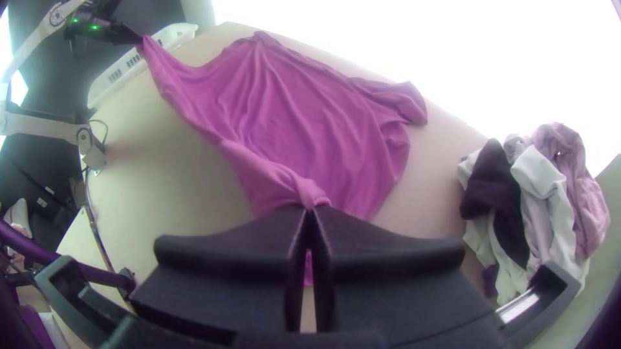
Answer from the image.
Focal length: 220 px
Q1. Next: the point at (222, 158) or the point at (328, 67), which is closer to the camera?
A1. the point at (222, 158)

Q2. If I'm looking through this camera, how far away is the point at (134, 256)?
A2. roughly 27.0 centimetres

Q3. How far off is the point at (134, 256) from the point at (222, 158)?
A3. roughly 26.5 centimetres

